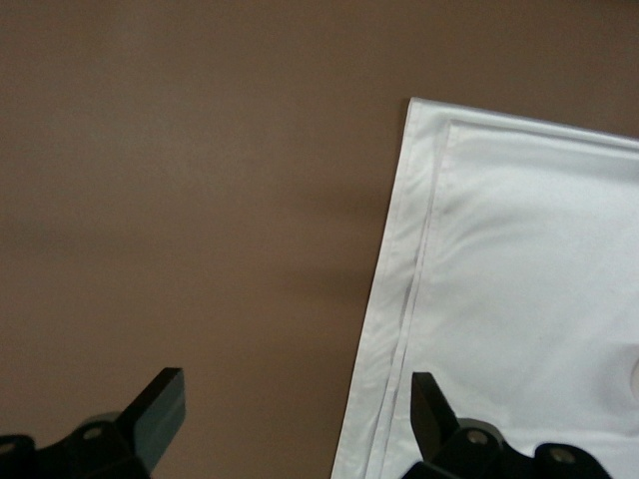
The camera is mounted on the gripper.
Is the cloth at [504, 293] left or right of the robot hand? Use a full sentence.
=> Relative to the gripper, the cloth is on the right.
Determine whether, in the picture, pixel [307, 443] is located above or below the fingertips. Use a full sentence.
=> Pixel [307, 443] appears below the fingertips in the picture.
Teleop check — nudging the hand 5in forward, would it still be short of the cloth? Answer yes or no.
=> yes
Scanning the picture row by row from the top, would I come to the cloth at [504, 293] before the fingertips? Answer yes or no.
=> Yes.
